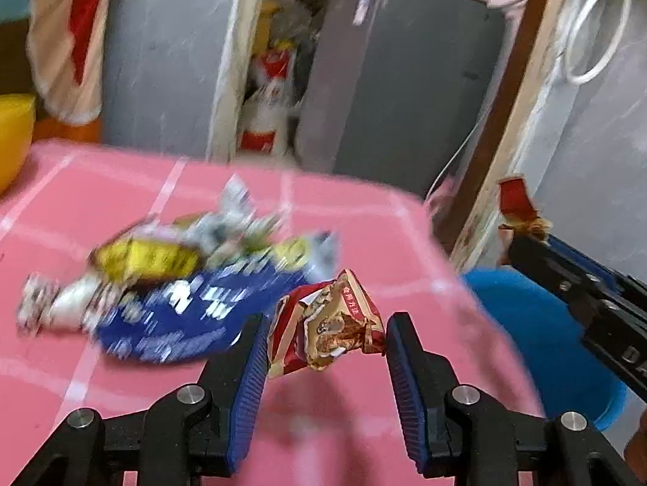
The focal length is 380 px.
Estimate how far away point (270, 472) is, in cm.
13.1
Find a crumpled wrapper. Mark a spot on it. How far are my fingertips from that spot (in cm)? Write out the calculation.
Where the fingertips would meet: at (324, 325), depth ≈ 13.1 cm
Crumpled wrapper: at (323, 331), depth ≈ 12.0 cm
Ahead = object depth − fingertip depth = 12.0 − 13.1 = -1.1 cm
Right of the fingertips ≈ 0.0 cm
Down from the fingertips ≈ -0.1 cm
Straight-line distance = √(ahead² + right² + down²) = √((-1.1)² + 0.0² + (-0.1)²) = 1.1 cm
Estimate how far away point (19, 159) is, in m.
0.220
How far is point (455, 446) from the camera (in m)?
0.064
